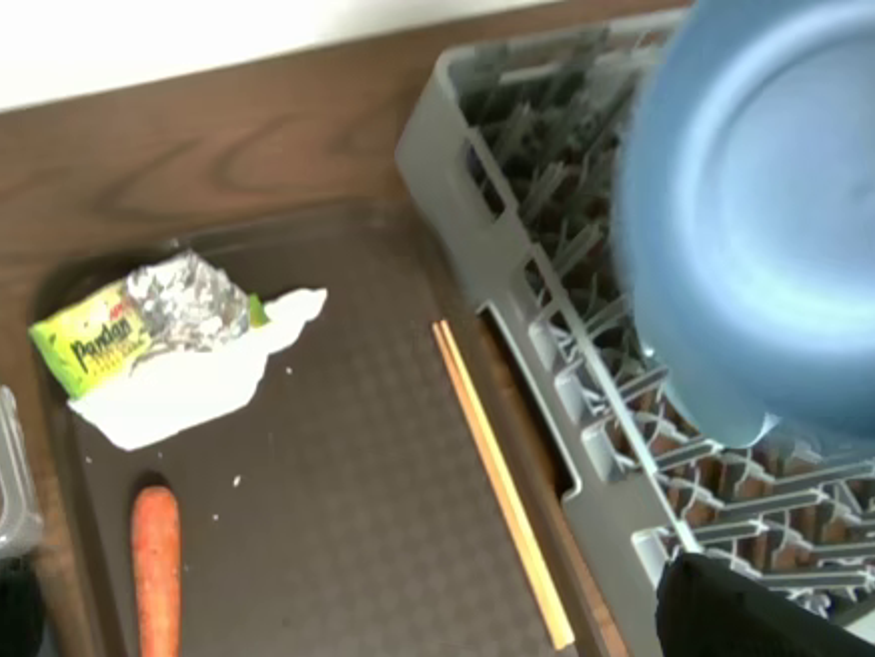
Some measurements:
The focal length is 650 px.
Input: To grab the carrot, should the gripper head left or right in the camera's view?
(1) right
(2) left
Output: 2
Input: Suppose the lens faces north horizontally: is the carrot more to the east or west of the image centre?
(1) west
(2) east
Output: 1
